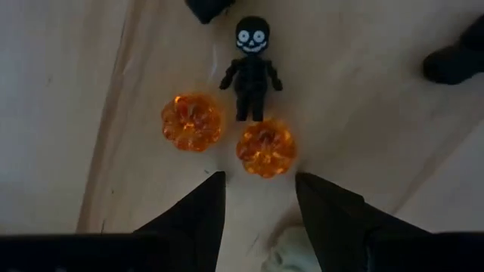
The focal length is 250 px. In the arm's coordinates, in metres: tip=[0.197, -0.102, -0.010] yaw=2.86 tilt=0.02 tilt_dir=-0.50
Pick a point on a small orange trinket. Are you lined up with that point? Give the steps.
Small orange trinket: pixel (266, 146)
Spot straight below the gripper: (266, 178)
Gap right in the picture ≈ 0.000 m
Gap up in the picture ≈ 0.020 m
Picture right, in the arm's axes = (cos(yaw), sin(yaw)) = (cos(2.86), sin(2.86)) = (-0.961, 0.278)
Picture up, in the arm's axes = (-sin(yaw), cos(yaw)) = (-0.278, -0.961)
Move = gap right × picture right + gap up × picture up = 0.000 × (-0.961, 0.278) + 0.020 × (-0.278, -0.961) = (-0.006, -0.019) m
New position = tip + move = (0.197, -0.102) + (-0.006, -0.019) = (0.191, -0.121) m
Length of the move = √((-0.006)² + (-0.019)²) = 0.01992 m
Lined up (within 0.02 m)? 0.01992 < 0.02, so yes
